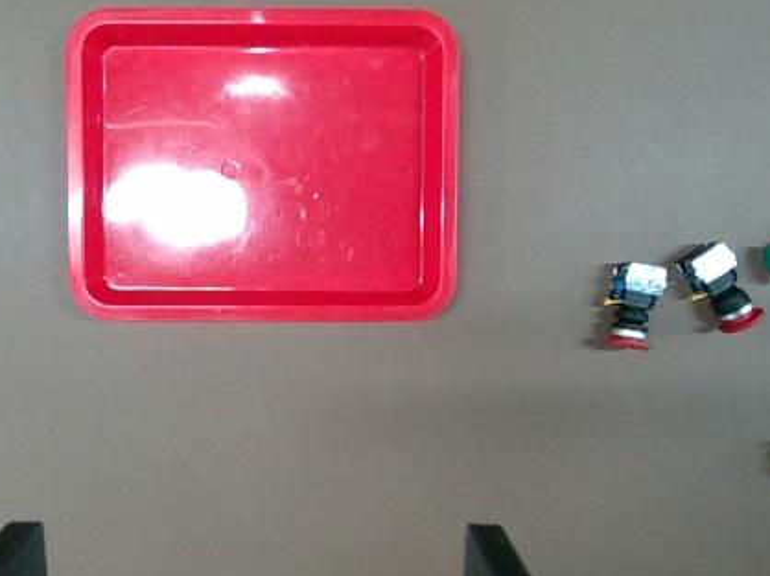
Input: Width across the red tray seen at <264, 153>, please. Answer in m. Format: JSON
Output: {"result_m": 0.331}
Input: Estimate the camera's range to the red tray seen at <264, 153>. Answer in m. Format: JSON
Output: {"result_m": 0.634}
